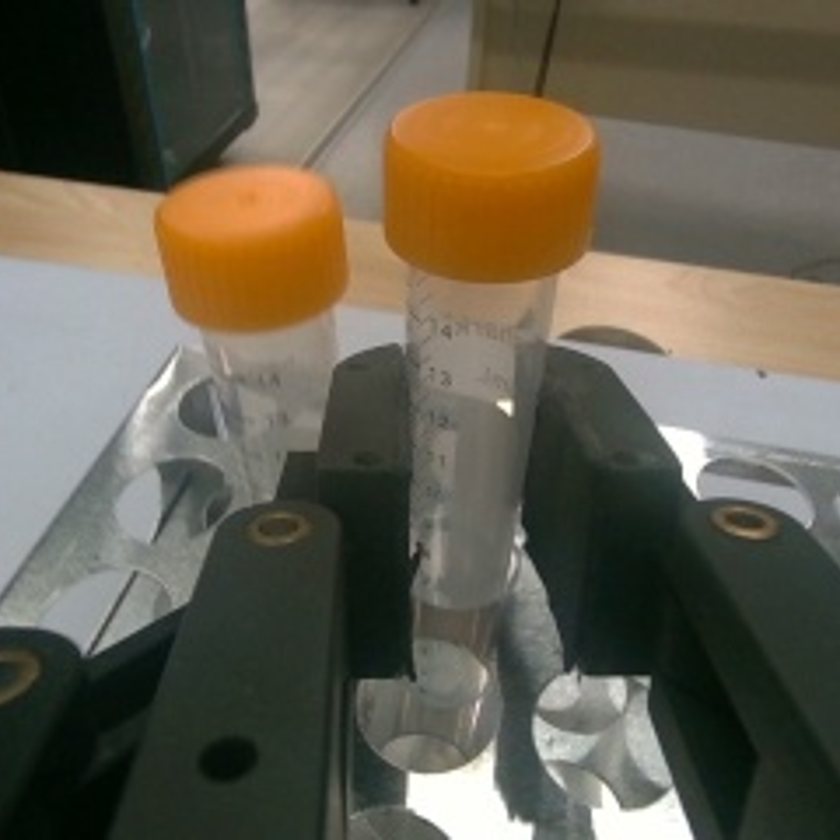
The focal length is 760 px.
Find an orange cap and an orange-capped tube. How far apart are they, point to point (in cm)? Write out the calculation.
Orange cap: at (491, 152), depth ≈ 6.2 cm
Orange-capped tube: at (250, 236), depth ≈ 8.5 cm
Difference across the image ≈ 2.5 cm
Depth difference = 8.5 - 6.2 = 2.3 cm
Total distance = √(difference across the image² + depth difference²) = √(2.5² + 2.3²) = 3.4 cm
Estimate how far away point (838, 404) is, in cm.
25.8
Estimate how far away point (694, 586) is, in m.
0.068
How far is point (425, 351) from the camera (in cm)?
7.6
